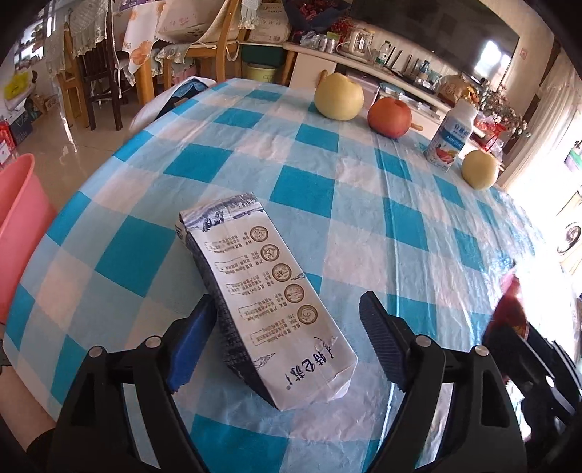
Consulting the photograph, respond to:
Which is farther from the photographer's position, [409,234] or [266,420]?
[409,234]

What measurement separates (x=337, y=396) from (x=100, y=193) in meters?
0.253

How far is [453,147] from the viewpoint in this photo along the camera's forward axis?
0.275m

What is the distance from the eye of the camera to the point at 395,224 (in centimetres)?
20.4

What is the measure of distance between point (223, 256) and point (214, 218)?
0.026 m

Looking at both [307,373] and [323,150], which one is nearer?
[307,373]

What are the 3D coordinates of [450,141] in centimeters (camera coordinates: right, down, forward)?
(27.0, -15.9, 27.0)

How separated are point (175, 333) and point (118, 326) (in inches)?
2.89

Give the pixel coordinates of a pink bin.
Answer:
[18, 226]

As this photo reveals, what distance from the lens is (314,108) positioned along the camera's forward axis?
0.332 meters

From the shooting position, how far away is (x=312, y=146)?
0.255m

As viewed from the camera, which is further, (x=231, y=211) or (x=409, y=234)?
(x=409, y=234)

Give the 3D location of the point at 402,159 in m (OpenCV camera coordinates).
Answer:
(0.175, -0.120, 0.292)

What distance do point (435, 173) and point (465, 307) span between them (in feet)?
0.769

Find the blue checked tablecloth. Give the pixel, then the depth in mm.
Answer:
[327,189], 211 mm

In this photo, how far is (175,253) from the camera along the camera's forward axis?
0.145 m

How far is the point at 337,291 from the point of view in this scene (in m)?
0.152

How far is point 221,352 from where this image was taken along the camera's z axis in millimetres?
115

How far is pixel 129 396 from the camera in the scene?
83mm
